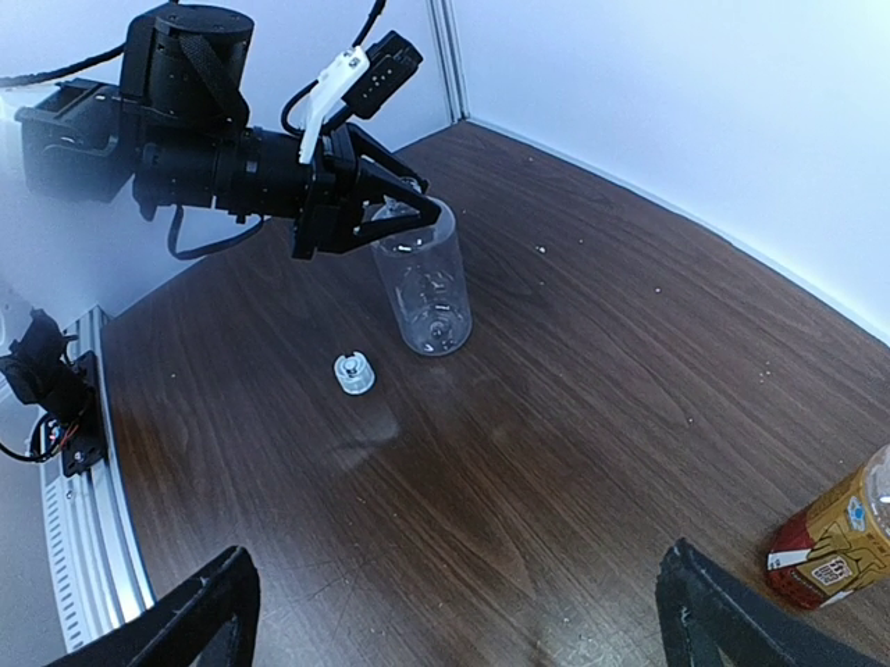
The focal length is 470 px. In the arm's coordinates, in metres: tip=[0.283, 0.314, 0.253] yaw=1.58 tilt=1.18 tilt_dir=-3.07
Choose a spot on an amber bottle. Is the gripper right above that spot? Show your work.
Amber bottle: at (835, 544)
Spot straight below the gripper: (513, 655)
Error right in the picture ≈ 0.196 m
Error up in the picture ≈ 0.018 m
Picture right, in the arm's axes = (cos(yaw), sin(yaw)) = (cos(1.58), sin(1.58)) = (-0.009, 1.000)
Picture up, in the arm's axes = (-sin(yaw), cos(yaw)) = (-1.000, -0.009)
Move = error right · picture right + error up · picture up = 0.196 · (-0.009, 1.000) + 0.018 · (-1.000, -0.009) = (-0.020, 0.196) m
New position = tip + move = (0.283, 0.314) + (-0.020, 0.196) = (0.263, 0.510) m
Distance to move = √((-0.020)² + 0.196²) = 0.197 m
Lined up (within 0.02 m)? 0.197 ≥ 0.02, so no
